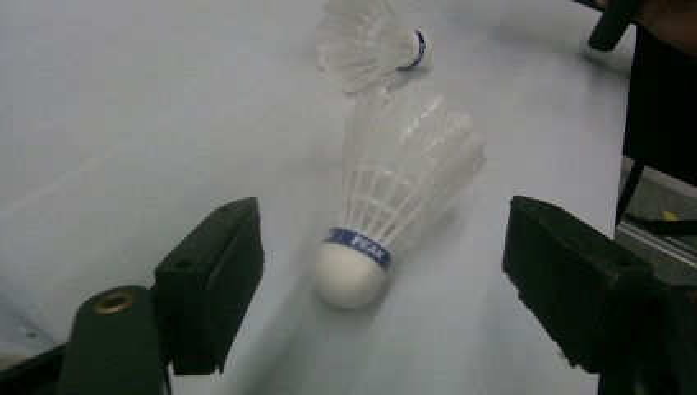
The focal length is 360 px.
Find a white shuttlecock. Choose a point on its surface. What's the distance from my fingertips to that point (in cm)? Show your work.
Where the fingertips would meet: at (379, 221), depth ≈ 11.4 cm
White shuttlecock: at (415, 160), depth ≈ 13.4 cm
Forward = object depth - fingertip depth = 13.4 - 11.4 = 2.0 cm
Right of the fingertips ≈ 1.5 cm
Down from the fingertips ≈ -2.1 cm
Distance = √(forward² + right² + down²) = √(2.0² + 1.5² + (-2.1)²) = 3.3 cm
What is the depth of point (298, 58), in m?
0.252
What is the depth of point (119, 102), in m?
0.191
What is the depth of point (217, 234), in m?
0.076
